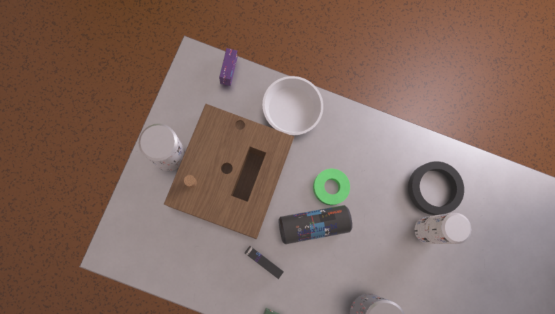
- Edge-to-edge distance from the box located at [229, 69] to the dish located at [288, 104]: 7.3 centimetres
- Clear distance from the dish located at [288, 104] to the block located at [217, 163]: 0.6 centimetres
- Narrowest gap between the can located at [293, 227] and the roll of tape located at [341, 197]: 0.6 centimetres
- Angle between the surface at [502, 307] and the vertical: 90°
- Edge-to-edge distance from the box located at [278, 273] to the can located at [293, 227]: 4.1 centimetres
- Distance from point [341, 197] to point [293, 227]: 12.1 centimetres
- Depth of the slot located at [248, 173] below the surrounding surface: 5.8 centimetres
